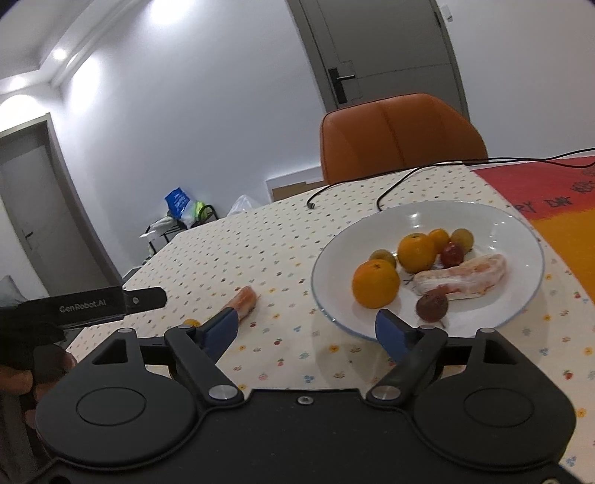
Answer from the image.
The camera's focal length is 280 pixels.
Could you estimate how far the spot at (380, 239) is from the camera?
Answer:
Roughly 11.7 in
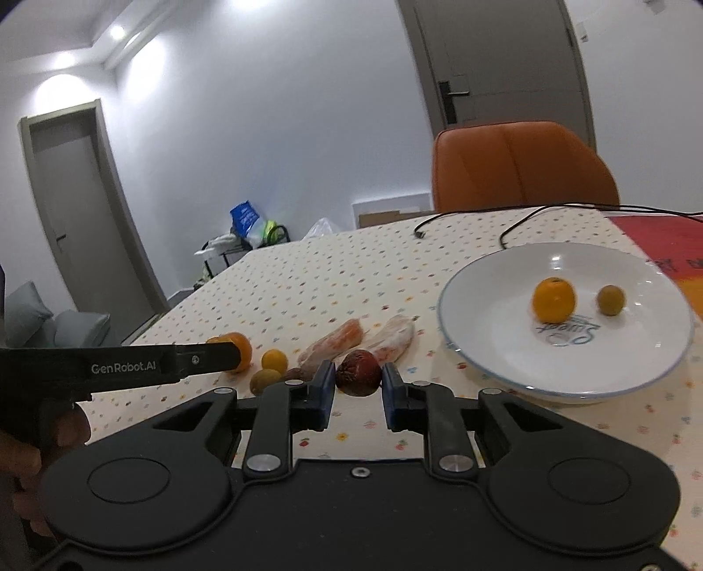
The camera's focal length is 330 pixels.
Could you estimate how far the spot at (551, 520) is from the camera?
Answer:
Roughly 1.4 in
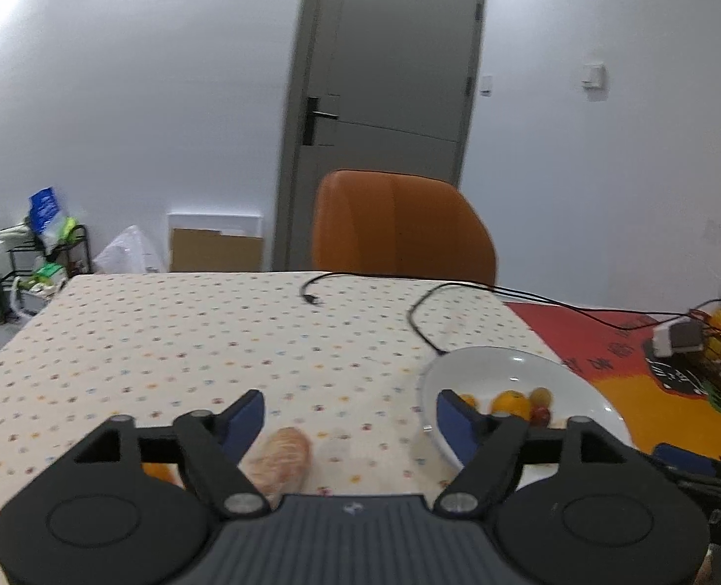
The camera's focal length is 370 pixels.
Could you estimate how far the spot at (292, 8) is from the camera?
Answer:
Roughly 50.9 in
